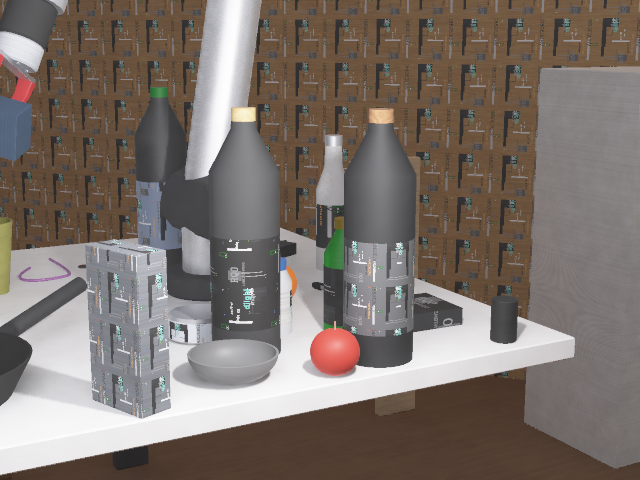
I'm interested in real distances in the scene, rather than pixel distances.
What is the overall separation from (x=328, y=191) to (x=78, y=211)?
9.361 ft

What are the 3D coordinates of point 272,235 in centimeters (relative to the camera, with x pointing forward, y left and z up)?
(120.6, 5.8, 0.6)

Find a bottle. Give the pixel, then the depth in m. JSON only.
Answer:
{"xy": [245, 236], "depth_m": 1.187}

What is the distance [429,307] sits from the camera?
4.511ft

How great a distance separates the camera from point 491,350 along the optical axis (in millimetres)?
1268

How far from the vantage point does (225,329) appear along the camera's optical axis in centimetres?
121.8

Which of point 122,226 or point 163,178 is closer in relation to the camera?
point 163,178

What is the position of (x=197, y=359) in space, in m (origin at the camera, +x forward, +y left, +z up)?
(1.174, 0.146, -0.143)

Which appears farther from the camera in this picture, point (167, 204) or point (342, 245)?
point (167, 204)

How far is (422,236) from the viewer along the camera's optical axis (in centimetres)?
378.6

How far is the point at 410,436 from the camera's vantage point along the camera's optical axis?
322.6 cm

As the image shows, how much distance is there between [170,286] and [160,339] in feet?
1.578

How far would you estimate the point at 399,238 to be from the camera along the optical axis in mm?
1174

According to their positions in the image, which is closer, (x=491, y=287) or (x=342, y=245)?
(x=342, y=245)

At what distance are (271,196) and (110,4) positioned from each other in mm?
3113

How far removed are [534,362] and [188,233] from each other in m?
0.559

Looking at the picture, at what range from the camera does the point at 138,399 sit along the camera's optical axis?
103.7cm

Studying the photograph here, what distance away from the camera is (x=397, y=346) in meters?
1.201
